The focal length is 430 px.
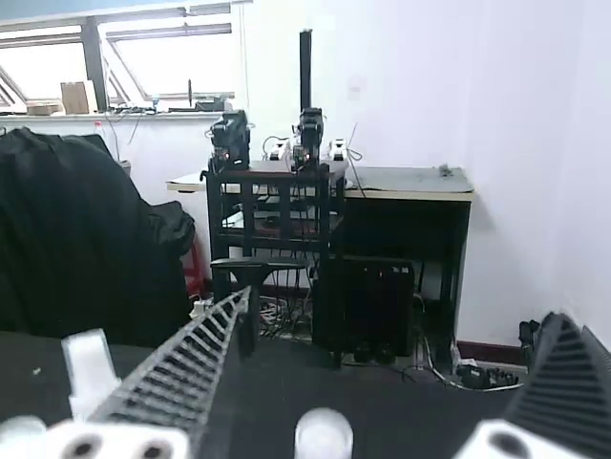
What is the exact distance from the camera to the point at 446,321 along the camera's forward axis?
5.973ft

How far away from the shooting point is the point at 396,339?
170.5 centimetres

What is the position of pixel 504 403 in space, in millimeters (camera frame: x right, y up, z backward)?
(154, -139, -348)

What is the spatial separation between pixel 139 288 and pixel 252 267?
0.242 m

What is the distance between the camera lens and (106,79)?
2.304m

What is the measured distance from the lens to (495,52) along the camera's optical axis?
1.459 m

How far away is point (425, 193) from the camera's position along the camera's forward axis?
1417 millimetres

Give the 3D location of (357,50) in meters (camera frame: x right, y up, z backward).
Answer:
(0.176, 0.705, -1.696)

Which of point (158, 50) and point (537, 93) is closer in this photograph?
point (537, 93)

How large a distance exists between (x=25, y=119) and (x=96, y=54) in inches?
23.00

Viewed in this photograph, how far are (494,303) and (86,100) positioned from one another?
89.43 inches

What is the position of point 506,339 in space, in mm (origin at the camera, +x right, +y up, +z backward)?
(776, -440, -1731)

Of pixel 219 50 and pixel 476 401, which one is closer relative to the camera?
pixel 476 401

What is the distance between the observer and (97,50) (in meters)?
2.259

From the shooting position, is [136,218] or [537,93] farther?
[537,93]

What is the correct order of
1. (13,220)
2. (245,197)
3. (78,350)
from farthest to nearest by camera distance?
(245,197) → (13,220) → (78,350)

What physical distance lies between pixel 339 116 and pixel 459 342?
1043 millimetres

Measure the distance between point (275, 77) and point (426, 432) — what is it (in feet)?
5.563

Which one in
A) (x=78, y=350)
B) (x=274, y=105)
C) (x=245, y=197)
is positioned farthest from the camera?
(x=274, y=105)

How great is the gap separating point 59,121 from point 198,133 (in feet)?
2.769

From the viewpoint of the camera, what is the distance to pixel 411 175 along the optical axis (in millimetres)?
1679

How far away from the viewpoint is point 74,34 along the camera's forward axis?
2.308 m

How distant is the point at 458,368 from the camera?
1563 millimetres
